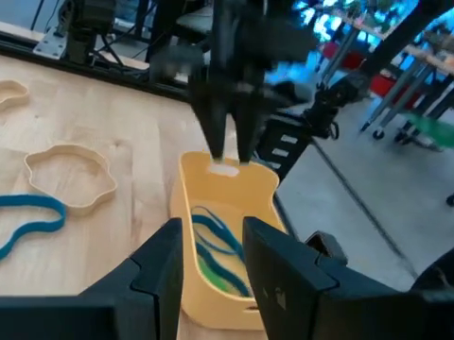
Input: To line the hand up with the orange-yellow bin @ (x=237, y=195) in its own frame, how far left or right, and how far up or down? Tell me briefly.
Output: Move 6.7 cm right and 12.1 cm down.
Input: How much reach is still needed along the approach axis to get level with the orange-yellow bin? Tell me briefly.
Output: Roughly 29.9 cm.
